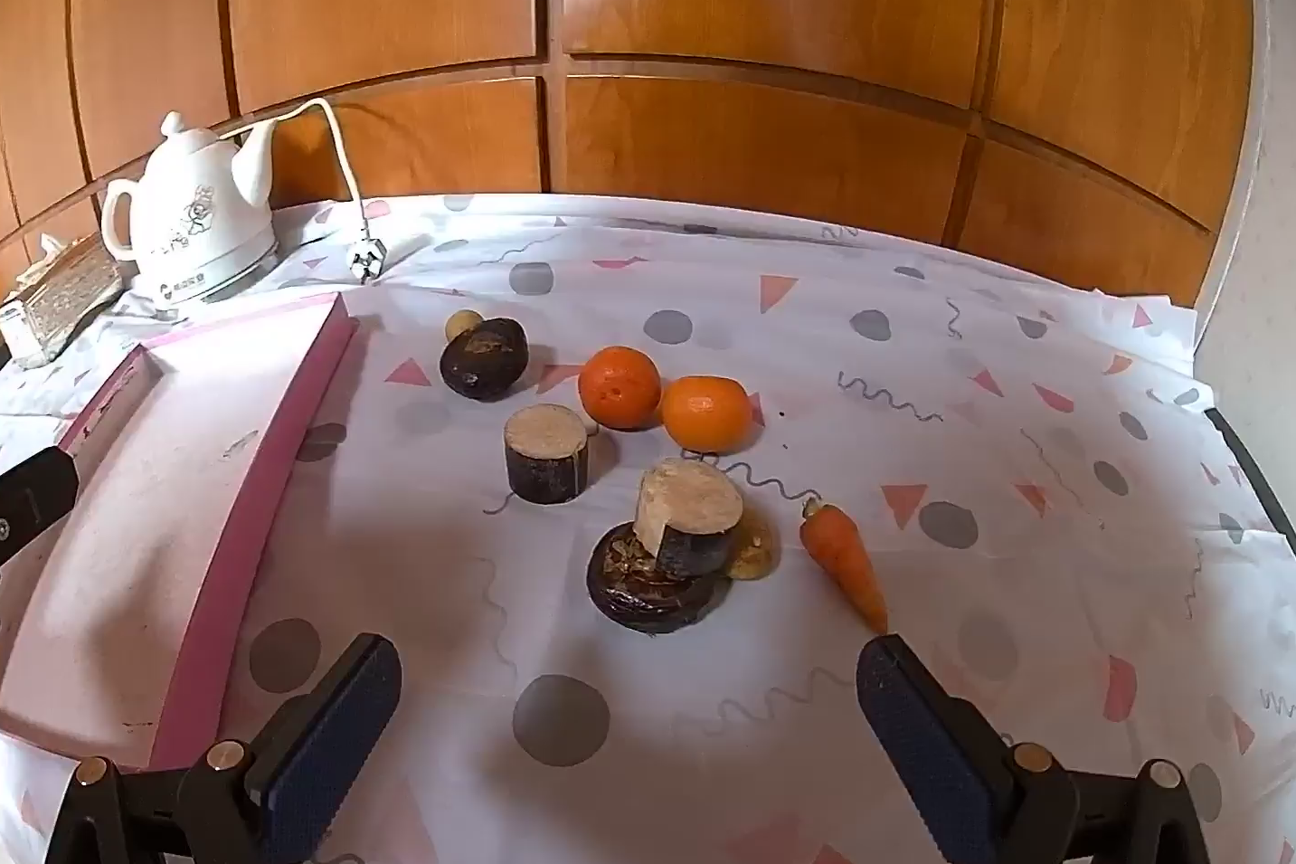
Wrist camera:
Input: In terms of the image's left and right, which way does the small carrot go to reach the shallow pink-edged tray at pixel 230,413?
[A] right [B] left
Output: B
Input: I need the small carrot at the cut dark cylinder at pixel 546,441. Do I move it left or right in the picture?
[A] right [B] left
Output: B
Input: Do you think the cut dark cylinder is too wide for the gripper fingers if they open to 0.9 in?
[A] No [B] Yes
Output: B
